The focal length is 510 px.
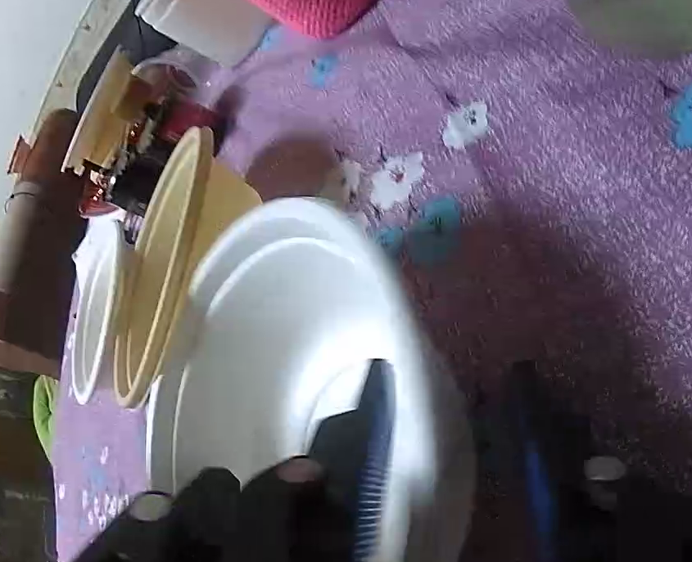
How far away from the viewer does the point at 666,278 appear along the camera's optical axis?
10.5 centimetres

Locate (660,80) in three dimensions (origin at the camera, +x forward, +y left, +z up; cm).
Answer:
(11.6, -8.9, 5.8)

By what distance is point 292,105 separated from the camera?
0.277 metres

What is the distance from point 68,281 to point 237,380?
1.553 metres

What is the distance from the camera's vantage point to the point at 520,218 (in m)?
0.143

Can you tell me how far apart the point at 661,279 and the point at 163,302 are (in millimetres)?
162

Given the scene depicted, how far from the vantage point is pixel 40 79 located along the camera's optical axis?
63.37 inches

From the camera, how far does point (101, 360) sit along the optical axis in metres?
0.279

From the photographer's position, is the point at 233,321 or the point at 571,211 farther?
the point at 233,321

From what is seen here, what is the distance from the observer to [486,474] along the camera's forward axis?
128 millimetres

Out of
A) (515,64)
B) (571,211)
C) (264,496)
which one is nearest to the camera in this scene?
(264,496)

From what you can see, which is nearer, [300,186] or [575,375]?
[575,375]

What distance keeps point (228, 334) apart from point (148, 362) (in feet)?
0.120

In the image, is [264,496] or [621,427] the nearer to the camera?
[264,496]

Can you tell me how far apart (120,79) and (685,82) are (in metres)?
0.487

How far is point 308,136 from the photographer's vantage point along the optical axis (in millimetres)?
251

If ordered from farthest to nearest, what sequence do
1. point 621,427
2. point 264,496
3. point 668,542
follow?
point 621,427 → point 264,496 → point 668,542

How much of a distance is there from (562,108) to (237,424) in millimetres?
161

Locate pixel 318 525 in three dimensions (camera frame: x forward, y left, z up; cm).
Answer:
(7.9, 0.6, -4.1)

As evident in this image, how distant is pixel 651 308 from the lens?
0.106 meters

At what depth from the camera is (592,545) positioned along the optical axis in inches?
2.57

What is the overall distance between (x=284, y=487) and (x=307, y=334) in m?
0.094

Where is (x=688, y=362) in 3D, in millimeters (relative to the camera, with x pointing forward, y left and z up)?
(95, -77, -21)
